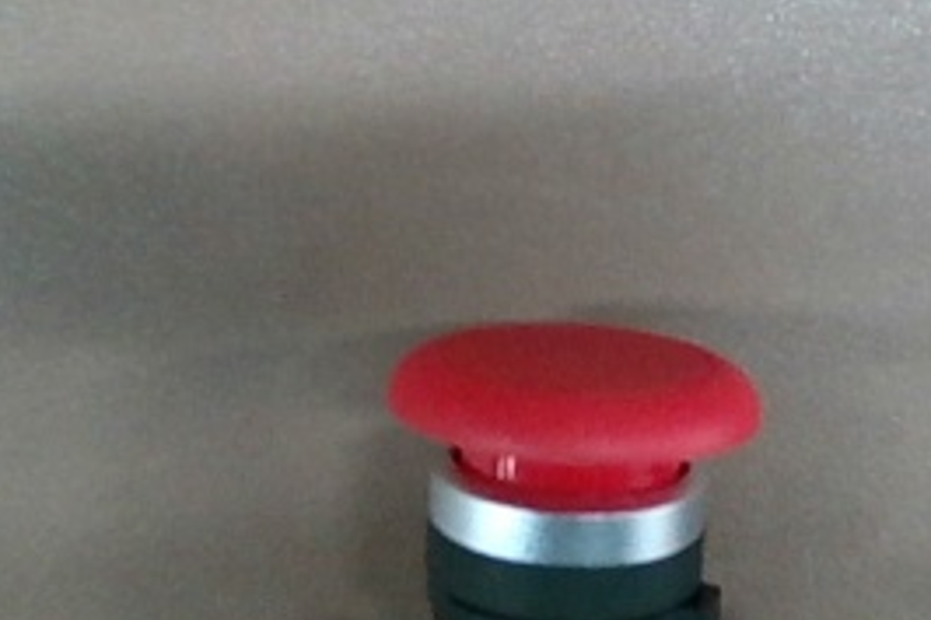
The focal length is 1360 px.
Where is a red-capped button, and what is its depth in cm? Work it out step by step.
Location: (568, 415)
Edge pixels: (400, 416), (757, 416)
Span in the image = 757 - 400 = 357 px
Real span ≈ 3.6 cm
Depth = focal length * real span / span in the image = 1360 * 3.6 / 357 = 13.7 cm
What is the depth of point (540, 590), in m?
0.132
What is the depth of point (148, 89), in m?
0.160
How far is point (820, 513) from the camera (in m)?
0.168
